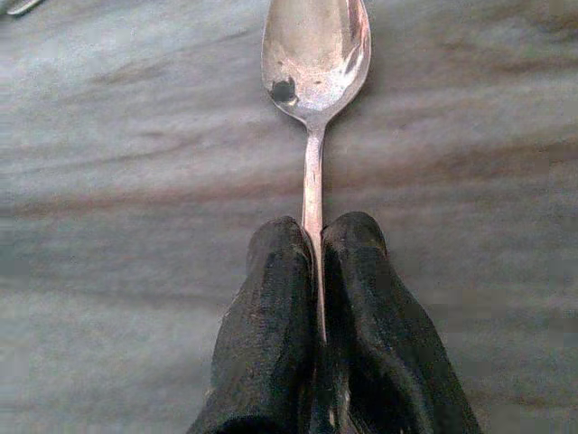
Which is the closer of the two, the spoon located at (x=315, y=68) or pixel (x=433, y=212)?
Pixel (x=433, y=212)

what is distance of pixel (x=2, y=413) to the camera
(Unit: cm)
Roughly 10 cm

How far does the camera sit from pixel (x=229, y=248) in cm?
Roughly 10 cm

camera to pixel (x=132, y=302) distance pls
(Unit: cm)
Roughly 11 cm

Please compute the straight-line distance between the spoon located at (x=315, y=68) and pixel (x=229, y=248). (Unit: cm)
Roughly 7 cm

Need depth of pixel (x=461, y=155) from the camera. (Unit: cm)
Roughly 10 cm

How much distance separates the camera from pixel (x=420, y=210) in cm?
Roughly 9 cm

